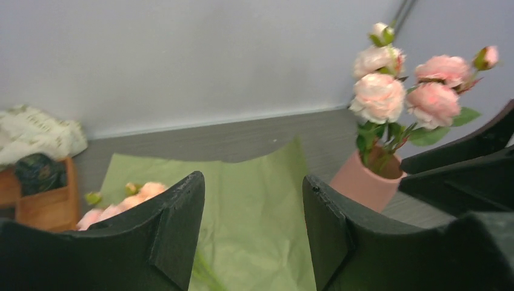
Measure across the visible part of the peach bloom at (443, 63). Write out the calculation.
Actual span ≈ 3.8 cm
Endpoints: (442, 80), (445, 55)
Apparent span = sqrt((445 - 442)^2 + (80 - 55)^2) = 25 px
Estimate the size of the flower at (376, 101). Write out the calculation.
Actual span ≈ 6.8 cm
Endpoints: (372, 121), (383, 73)
Apparent span = sqrt((383 - 372)^2 + (121 - 73)^2) = 49 px
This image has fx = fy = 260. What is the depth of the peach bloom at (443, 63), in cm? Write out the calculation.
Distance from the camera = focal length * actual span / apparent span = 260 * 3.8 / 25 = 39.5 cm
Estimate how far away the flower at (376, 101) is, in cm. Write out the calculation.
Distance from the camera = focal length * actual span / apparent span = 260 * 6.8 / 49 = 36.1 cm
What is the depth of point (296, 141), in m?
0.633
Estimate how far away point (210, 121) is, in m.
0.832
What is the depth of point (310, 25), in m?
0.737
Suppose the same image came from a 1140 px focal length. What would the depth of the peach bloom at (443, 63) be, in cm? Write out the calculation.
Distance from the camera = focal length * actual span / apparent span = 1140 * 3.8 / 25 = 173.3 cm
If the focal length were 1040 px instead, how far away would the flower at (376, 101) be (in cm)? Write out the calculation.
Distance from the camera = focal length * actual span / apparent span = 1040 * 6.8 / 49 = 144.3 cm
